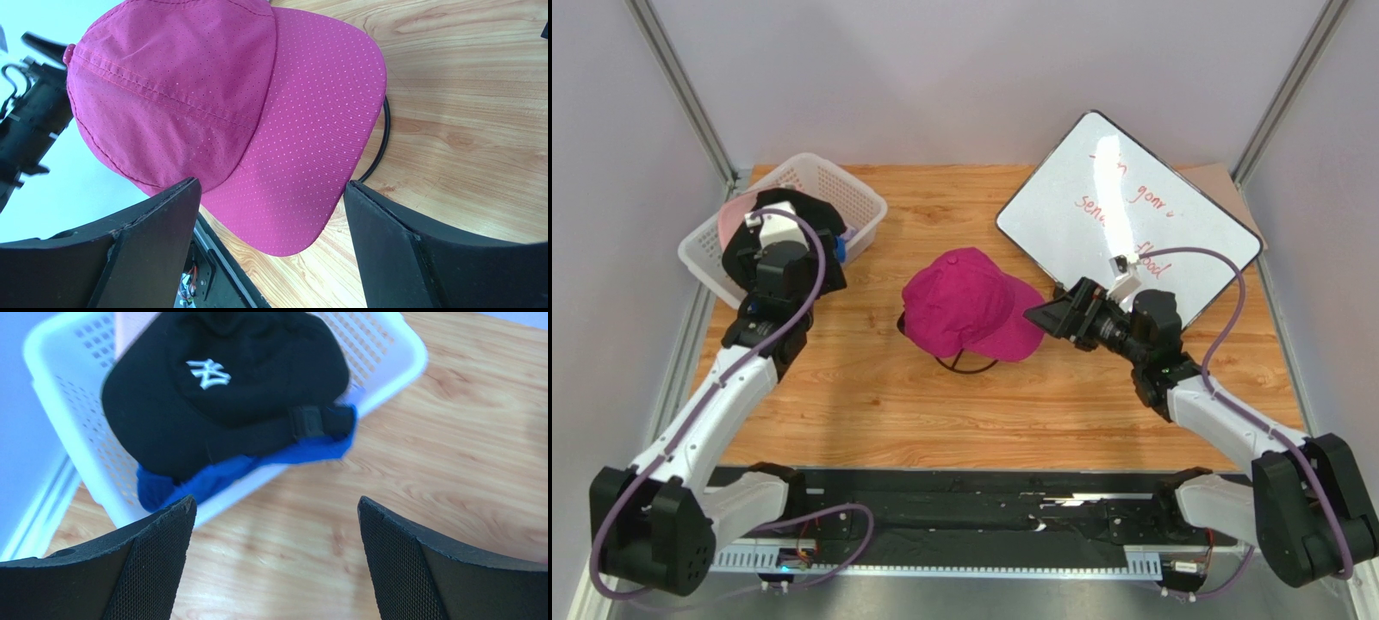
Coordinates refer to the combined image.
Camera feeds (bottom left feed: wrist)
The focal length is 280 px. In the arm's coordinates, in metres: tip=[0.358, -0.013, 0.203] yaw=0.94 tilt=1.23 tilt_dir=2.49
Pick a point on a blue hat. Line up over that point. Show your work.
Blue hat: at (193, 482)
Where the gripper would land: (270, 540)
Offset right in the image ≈ -0.066 m
Offset up in the image ≈ 0.035 m
Image right, in the arm's axes = (cos(yaw), sin(yaw)) = (cos(0.94), sin(0.94)) = (0.590, 0.808)
Image up, in the arm's axes = (-sin(yaw), cos(yaw)) = (-0.808, 0.590)
Move = offset right * image right + offset up * image up = -0.066 * (0.590, 0.808) + 0.035 * (-0.808, 0.590) = (-0.067, -0.033) m
Goal = tip + move = (0.358, -0.013) + (-0.067, -0.033) = (0.291, -0.046) m
Length of the move = sqrt((-0.067)^2 + (-0.033)^2) = 0.075 m
Lined up before the move (within 0.02 m)? 0.075 >= 0.02, so no
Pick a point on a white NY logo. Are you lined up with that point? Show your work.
White NY logo: at (209, 372)
Where the gripper would land: (270, 540)
Offset right in the image ≈ -0.060 m
Offset up in the image ≈ 0.131 m
Image right, in the arm's axes = (cos(yaw), sin(yaw)) = (cos(0.94), sin(0.94)) = (0.590, 0.808)
Image up, in the arm's axes = (-sin(yaw), cos(yaw)) = (-0.808, 0.590)
Move = offset right * image right + offset up * image up = -0.060 * (0.590, 0.808) + 0.131 * (-0.808, 0.590) = (-0.141, 0.029) m
Goal = tip + move = (0.358, -0.013) + (-0.141, 0.029) = (0.217, 0.016) m
Length of the move = sqrt((-0.141)^2 + 0.029^2) = 0.144 m
Lined up (within 0.02 m)? 0.144 >= 0.02, so no
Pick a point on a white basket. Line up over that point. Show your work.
White basket: at (78, 447)
Where the gripper would land: (270, 540)
Offset right in the image ≈ -0.173 m
Offset up in the image ≈ 0.067 m
Image right, in the arm's axes = (cos(yaw), sin(yaw)) = (cos(0.94), sin(0.94)) = (0.590, 0.808)
Image up, in the arm's axes = (-sin(yaw), cos(yaw)) = (-0.808, 0.590)
Move = offset right * image right + offset up * image up = -0.173 * (0.590, 0.808) + 0.067 * (-0.808, 0.590) = (-0.156, -0.100) m
Goal = tip + move = (0.358, -0.013) + (-0.156, -0.100) = (0.202, -0.113) m
Length of the move = sqrt((-0.156)^2 + (-0.100)^2) = 0.185 m
Lined up before the move (within 0.02 m)? 0.185 >= 0.02, so no
